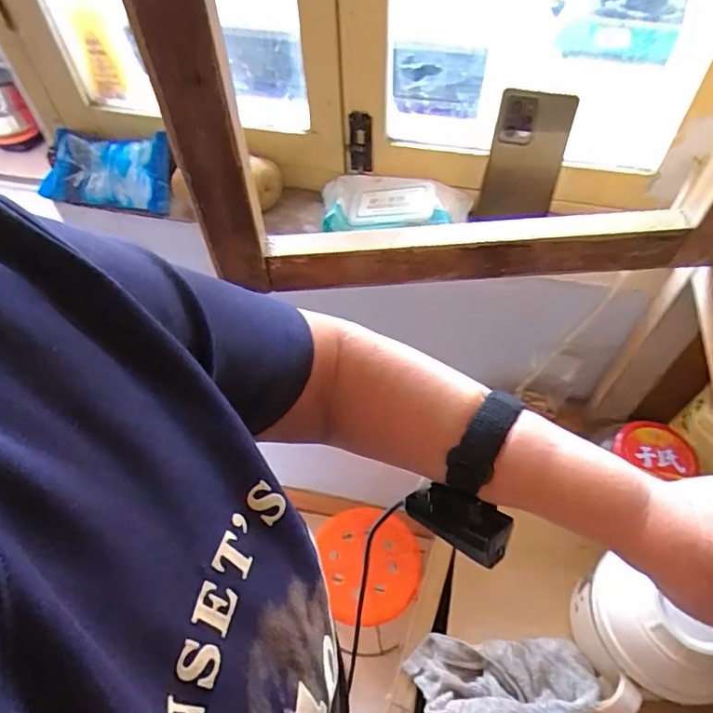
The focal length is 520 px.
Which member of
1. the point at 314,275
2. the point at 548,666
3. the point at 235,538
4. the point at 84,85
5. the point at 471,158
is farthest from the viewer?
the point at 84,85

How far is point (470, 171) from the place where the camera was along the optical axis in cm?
59.3

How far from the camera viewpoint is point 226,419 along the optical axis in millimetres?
248

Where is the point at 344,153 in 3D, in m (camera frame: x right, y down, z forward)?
(-0.013, -0.236, 0.609)

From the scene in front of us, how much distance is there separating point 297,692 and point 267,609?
39mm

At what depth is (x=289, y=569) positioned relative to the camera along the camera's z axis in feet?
0.82

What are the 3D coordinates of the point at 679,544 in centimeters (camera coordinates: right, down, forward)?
(16.7, 9.7, 26.6)

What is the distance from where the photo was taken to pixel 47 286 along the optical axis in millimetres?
209

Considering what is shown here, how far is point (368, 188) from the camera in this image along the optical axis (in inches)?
23.90

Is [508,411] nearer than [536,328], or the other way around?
[508,411]

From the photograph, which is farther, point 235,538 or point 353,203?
point 353,203

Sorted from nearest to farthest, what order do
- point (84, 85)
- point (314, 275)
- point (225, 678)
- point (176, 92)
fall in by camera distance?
point (225, 678), point (176, 92), point (314, 275), point (84, 85)

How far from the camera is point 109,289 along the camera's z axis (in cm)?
22.1

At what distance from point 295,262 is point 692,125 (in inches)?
16.52

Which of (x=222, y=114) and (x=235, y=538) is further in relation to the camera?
(x=222, y=114)

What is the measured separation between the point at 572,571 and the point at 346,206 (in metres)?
0.50

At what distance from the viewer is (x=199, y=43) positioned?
0.908 feet

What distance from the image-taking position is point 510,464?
306mm

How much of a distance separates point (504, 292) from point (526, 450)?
325 mm

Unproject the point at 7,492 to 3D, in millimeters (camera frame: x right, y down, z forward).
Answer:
(-110, 43, 165)

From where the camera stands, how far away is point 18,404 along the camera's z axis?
181 millimetres

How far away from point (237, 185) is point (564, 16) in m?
1.78

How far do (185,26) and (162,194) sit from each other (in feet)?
1.32
